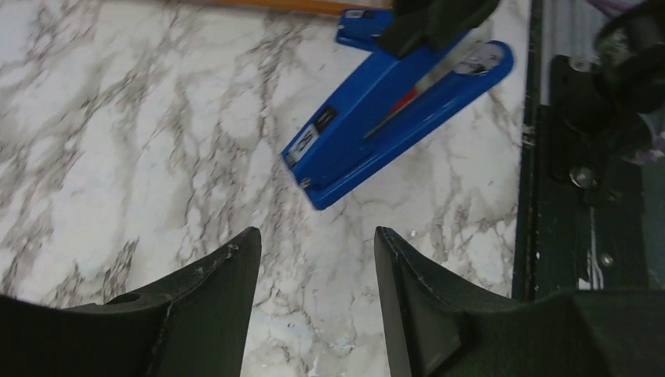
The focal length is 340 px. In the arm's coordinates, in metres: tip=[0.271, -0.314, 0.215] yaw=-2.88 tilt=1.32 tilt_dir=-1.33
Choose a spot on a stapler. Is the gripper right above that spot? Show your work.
Stapler: at (372, 119)
Going straight down, the gripper lands at: (315, 299)
Offset right in the picture ≈ 0.028 m
Offset up in the picture ≈ 0.065 m
Picture right, in the arm's axes = (cos(yaw), sin(yaw)) = (cos(-2.88), sin(-2.88)) = (-0.966, -0.259)
Picture up, in the arm's axes = (-sin(yaw), cos(yaw)) = (0.259, -0.966)
Move = offset right × picture right + offset up × picture up = 0.028 × (-0.966, -0.259) + 0.065 × (0.259, -0.966) = (-0.010, -0.070) m
New position = tip + move = (0.271, -0.314) + (-0.010, -0.070) = (0.261, -0.384) m
Distance to move = √((-0.010)² + (-0.070)²) = 0.071 m
Lined up (within 0.02 m)? 0.071 ≥ 0.02, so no
